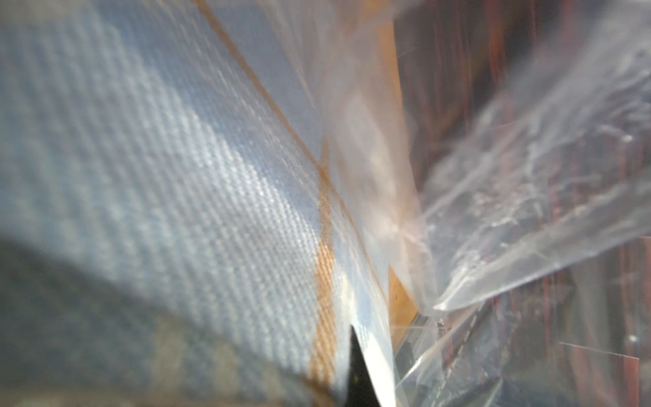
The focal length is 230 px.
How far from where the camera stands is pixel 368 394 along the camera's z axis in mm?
62

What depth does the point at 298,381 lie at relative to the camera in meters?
0.06

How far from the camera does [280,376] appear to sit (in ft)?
0.19

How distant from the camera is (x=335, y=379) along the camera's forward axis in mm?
69

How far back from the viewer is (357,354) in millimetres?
78
